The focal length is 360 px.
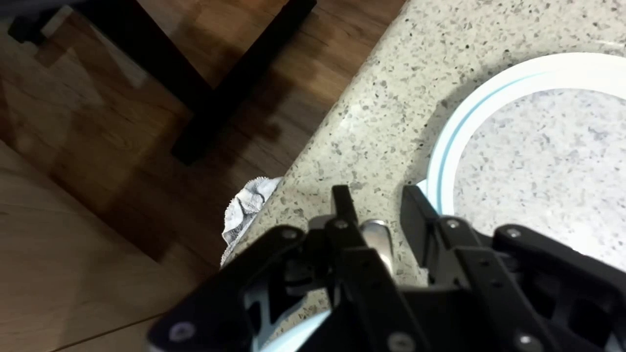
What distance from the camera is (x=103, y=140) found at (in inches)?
48.34

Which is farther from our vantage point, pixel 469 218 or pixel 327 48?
pixel 327 48

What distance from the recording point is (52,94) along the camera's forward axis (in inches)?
50.77

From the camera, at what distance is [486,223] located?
0.738ft

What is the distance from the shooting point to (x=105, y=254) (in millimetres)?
844

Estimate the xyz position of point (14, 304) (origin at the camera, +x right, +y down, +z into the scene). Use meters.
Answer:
(-0.423, 0.180, 0.505)

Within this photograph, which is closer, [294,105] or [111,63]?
[294,105]

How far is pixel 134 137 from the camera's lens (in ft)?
3.999

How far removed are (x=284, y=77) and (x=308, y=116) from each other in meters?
0.168

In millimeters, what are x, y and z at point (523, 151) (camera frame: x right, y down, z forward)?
(134, -16, 232)

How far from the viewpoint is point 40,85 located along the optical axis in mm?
1302

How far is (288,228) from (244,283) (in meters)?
0.031

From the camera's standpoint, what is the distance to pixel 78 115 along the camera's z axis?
126.0 cm

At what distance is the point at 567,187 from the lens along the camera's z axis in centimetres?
22.5

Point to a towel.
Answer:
(249, 208)

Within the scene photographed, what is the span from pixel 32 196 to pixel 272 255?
104.0 centimetres

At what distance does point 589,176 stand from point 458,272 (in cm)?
18.0

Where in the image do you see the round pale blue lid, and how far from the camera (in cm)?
(445, 146), 22.7 cm

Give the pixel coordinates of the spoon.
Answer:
(380,239)

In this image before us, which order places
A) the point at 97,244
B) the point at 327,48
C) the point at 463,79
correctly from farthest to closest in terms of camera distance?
the point at 327,48 > the point at 97,244 > the point at 463,79
